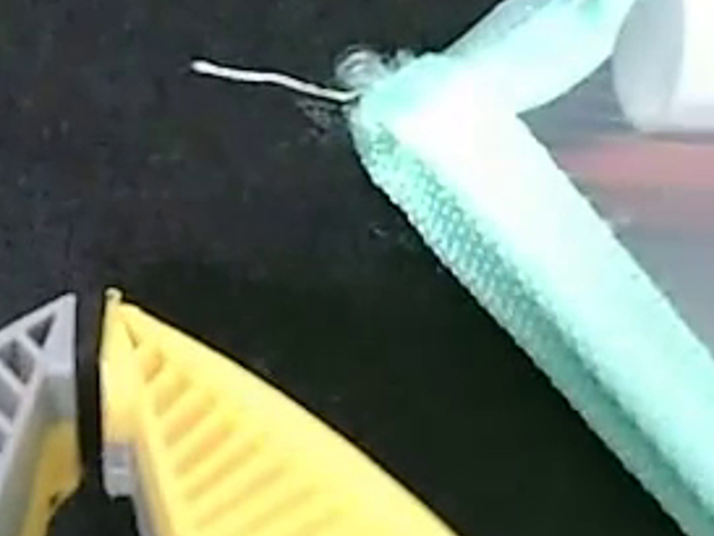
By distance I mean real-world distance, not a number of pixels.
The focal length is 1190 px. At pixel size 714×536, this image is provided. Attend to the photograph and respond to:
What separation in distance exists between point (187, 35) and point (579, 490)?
0.07 m

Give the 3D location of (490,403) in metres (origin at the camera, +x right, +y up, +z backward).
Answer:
(0.016, -0.016, -0.154)

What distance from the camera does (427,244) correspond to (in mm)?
152

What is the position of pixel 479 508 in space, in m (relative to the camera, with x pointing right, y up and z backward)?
(0.014, -0.029, -0.154)

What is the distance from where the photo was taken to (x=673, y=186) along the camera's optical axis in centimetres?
15.3

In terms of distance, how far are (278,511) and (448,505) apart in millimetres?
57

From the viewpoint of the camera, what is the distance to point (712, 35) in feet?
0.49

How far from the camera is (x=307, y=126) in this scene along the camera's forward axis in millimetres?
149

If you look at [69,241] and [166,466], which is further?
[69,241]

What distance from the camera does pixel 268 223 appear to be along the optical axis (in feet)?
0.49

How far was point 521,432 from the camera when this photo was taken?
15.5 centimetres

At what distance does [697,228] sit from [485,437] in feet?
0.12

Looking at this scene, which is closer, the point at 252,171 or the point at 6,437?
the point at 6,437

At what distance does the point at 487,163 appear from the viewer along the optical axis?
120 millimetres

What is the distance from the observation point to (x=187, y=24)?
0.15 meters

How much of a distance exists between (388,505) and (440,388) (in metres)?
0.05

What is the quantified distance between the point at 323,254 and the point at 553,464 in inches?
1.49

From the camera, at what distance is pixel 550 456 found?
156 millimetres

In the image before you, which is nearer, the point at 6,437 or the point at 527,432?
the point at 6,437

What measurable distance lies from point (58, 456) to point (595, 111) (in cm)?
7.7

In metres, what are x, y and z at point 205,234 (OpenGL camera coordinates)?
(-0.019, 0.004, -0.147)
